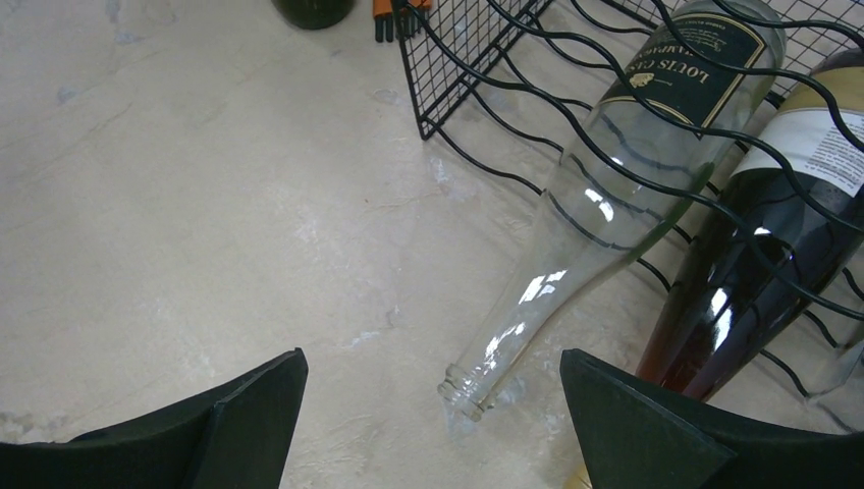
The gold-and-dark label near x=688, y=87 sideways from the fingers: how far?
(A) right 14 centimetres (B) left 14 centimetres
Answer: A
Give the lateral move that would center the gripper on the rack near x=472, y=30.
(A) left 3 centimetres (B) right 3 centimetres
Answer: B
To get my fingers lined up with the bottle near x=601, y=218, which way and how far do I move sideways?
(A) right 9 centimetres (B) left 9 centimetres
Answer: A
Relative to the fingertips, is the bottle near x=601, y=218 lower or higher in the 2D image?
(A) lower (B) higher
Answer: B
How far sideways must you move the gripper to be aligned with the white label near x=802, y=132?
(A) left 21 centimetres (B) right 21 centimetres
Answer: B
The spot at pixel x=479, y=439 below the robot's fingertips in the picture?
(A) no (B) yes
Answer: B
